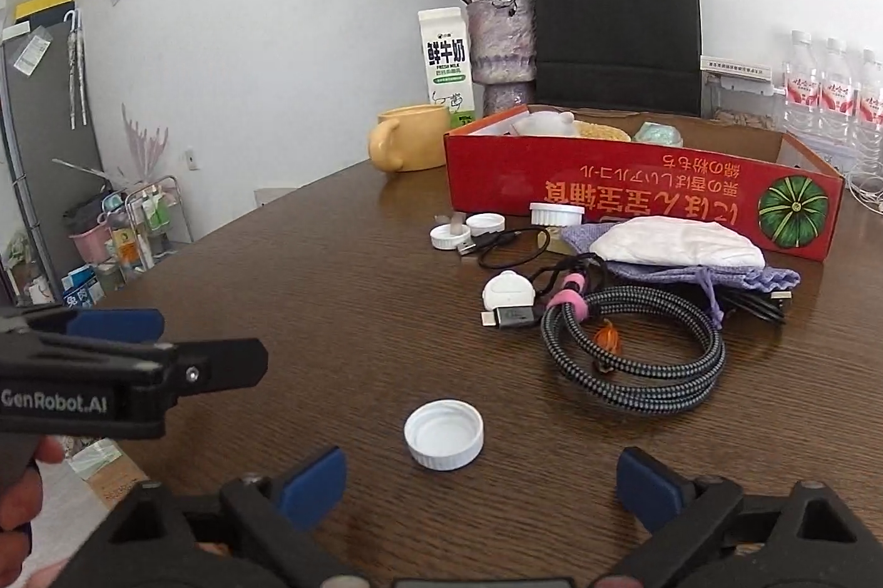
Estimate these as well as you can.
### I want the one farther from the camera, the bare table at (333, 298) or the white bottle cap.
The bare table sits farther back.

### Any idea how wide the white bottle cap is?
Probably around 30 mm.

